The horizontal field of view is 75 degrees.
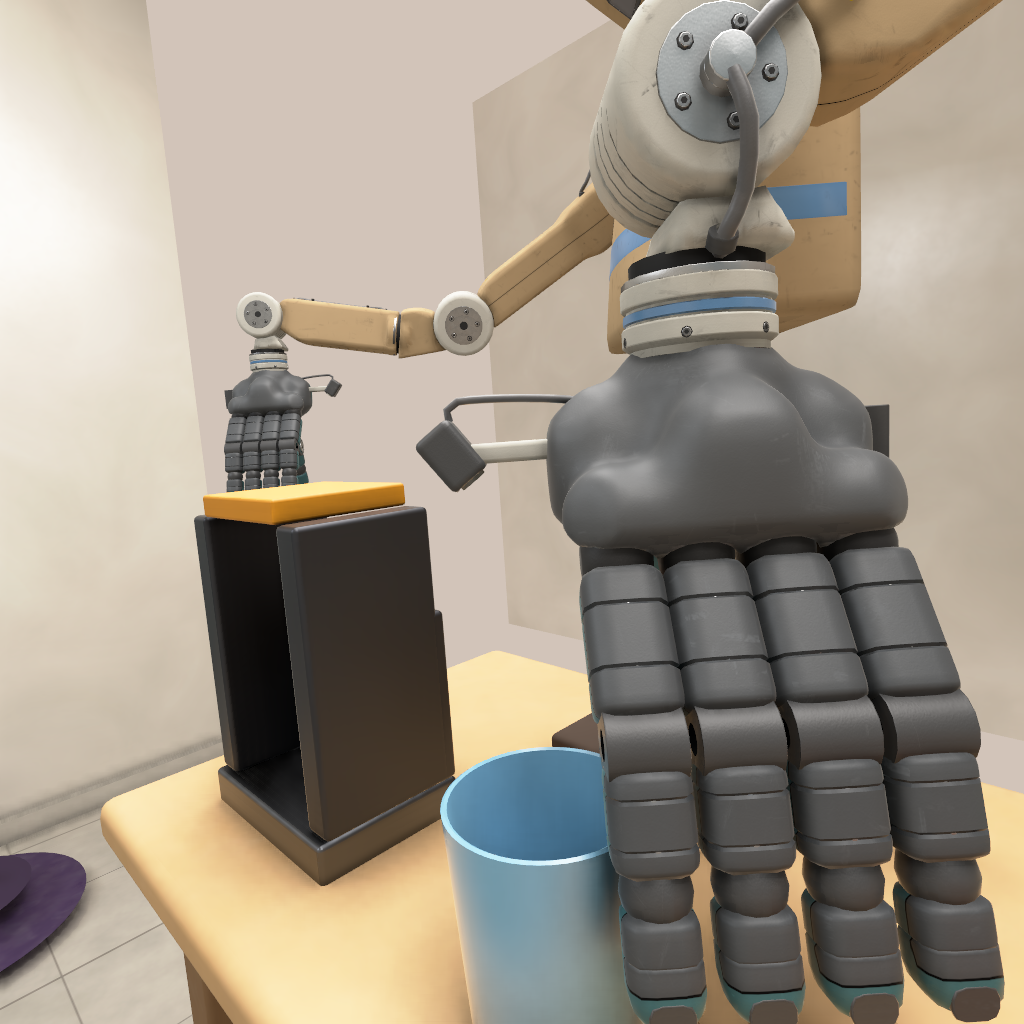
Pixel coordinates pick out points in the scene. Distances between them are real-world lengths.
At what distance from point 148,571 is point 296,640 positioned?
200.9 cm

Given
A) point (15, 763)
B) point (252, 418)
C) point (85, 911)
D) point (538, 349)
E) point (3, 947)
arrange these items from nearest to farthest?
1. point (252, 418)
2. point (3, 947)
3. point (85, 911)
4. point (15, 763)
5. point (538, 349)

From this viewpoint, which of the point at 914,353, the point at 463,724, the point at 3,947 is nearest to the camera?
the point at 463,724

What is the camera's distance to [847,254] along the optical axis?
68.6cm

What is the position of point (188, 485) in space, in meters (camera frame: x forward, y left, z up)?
(2.123, 1.035, 0.085)

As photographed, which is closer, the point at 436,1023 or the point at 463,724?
the point at 436,1023

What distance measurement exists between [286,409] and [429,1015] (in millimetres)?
941

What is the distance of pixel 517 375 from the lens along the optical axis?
324.1 centimetres

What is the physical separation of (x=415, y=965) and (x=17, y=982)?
1592mm

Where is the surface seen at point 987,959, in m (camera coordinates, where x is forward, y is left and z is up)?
(0.188, -0.135, -0.127)

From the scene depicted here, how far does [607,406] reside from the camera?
0.821 feet

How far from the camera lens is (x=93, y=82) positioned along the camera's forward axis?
1.897 m

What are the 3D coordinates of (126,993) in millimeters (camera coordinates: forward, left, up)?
(1275, 741, -925)

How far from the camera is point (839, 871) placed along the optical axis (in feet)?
0.636

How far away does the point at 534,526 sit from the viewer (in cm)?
329.8

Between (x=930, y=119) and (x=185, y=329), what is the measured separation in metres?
2.330

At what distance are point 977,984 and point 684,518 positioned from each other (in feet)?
0.504

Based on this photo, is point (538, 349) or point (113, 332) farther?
point (538, 349)

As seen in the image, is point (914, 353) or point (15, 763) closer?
point (15, 763)

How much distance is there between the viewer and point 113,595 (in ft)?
6.515

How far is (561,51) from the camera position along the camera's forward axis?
9.209ft

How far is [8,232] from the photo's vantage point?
5.823ft

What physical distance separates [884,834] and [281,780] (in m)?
0.327
